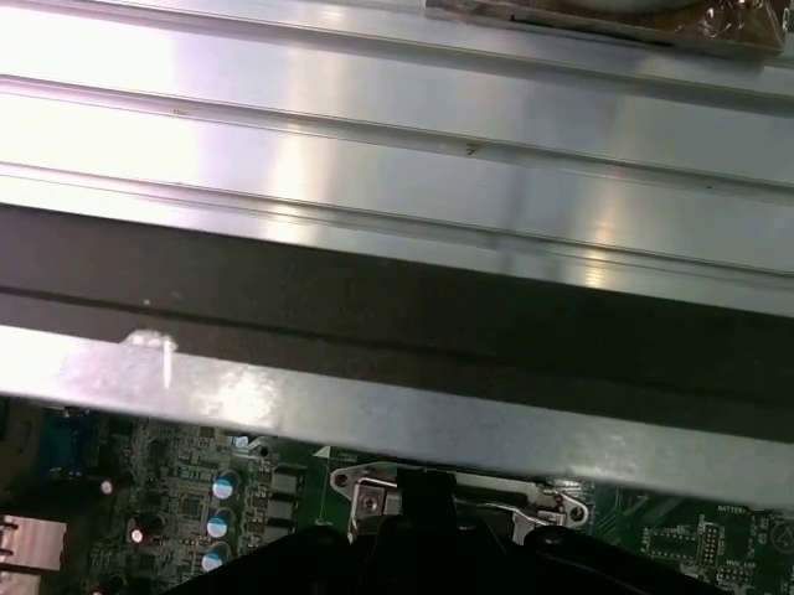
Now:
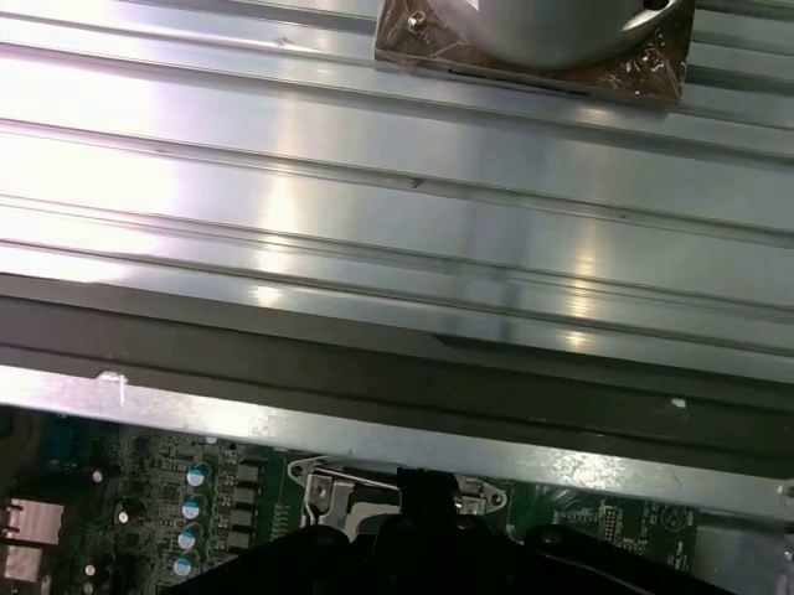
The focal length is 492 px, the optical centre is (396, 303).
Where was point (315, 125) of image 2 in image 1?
[359, 82]
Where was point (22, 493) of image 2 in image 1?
[18, 509]
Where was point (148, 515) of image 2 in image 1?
[165, 532]
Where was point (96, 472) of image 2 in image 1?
[104, 482]
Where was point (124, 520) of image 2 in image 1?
[138, 538]
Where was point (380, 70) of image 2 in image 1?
[431, 17]
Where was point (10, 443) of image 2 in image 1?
[3, 446]
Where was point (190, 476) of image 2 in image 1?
[216, 487]
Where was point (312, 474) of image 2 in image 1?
[359, 484]
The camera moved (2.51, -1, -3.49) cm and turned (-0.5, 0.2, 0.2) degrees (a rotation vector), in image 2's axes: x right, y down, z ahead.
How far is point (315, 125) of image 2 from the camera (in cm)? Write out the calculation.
Same point in image 1: (359, 82)
Lens distortion: small
With the camera's turn undone = (359, 82) rotated by (0.5, -0.2, -0.2) degrees = (356, 77)
Parallax in y = 77 − 125 = -48 px
Pixels from centre = 77 − 303 = -226 px
Depth = (focal length × move down − pixels from centre × move ahead) / parallax = (492 × (-1) − (-226) × (-3.49)) / (-48) = (-492 − 788.74) / (-48) = -1280.74 / (-48) = 26.7 cm
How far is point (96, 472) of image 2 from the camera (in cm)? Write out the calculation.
Same point in image 1: (104, 482)
Lens distortion: small
With the camera's turn undone = (104, 482) rotated by (0.5, -0.2, -0.2) degrees = (103, 479)
Parallax in x = 103 − 96 = 7 px, too small to triangulate
Depth by eye ≈ 22.6 cm
